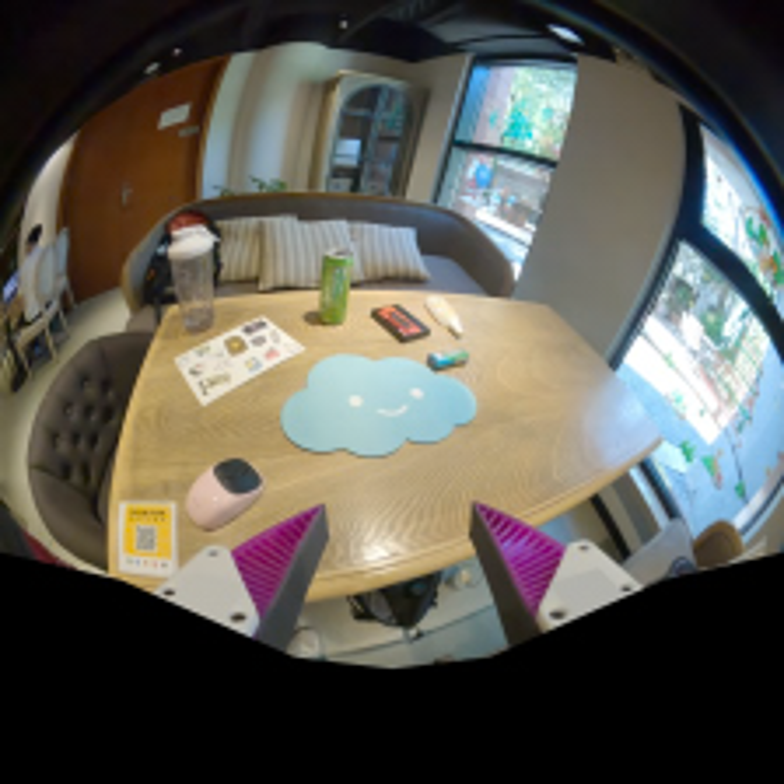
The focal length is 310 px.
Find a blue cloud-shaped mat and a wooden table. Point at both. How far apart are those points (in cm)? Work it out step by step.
Blue cloud-shaped mat: at (376, 407), depth ≈ 46.7 cm
Wooden table: at (526, 439), depth ≈ 47.6 cm
Gap in the image plane ≈ 25.6 cm
Depth gap = 47.6 - 46.7 = 0.9 cm
Distance = √(gap in the image plane² + depth gap²) = √(25.6² + 0.9²) = 25.6 cm
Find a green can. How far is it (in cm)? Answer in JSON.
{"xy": [337, 288], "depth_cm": 55.5}
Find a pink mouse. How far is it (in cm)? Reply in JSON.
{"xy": [225, 495], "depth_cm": 29.1}
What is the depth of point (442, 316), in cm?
69.5
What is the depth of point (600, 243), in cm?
99.1
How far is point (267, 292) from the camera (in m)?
1.13
